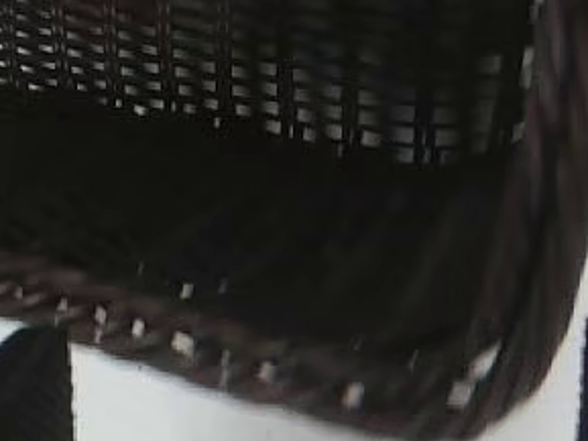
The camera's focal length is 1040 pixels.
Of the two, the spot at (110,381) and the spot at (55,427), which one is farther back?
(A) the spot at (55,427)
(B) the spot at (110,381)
(B)
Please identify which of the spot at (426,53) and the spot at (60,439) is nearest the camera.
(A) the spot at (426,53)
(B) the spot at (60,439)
(B)
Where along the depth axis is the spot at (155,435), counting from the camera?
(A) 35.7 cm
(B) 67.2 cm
(A)
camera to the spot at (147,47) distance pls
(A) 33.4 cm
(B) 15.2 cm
(A)
